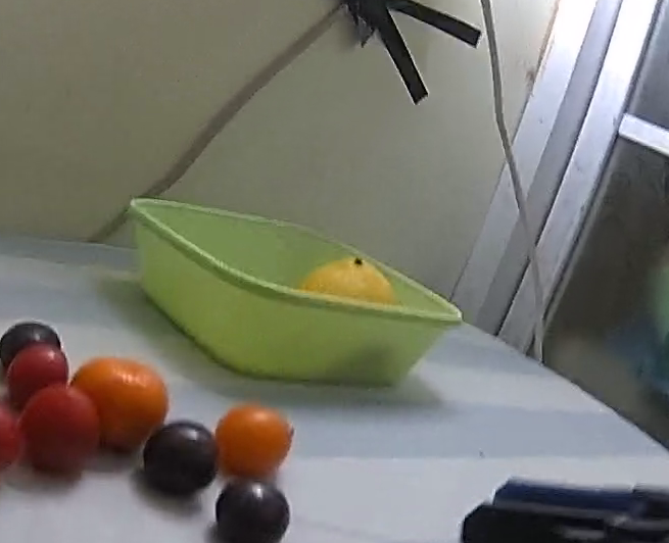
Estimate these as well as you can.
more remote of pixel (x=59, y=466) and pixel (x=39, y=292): pixel (x=39, y=292)
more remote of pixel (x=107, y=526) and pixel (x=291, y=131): pixel (x=291, y=131)
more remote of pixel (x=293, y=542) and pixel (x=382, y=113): pixel (x=382, y=113)
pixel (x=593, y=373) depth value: 78.8 centimeters
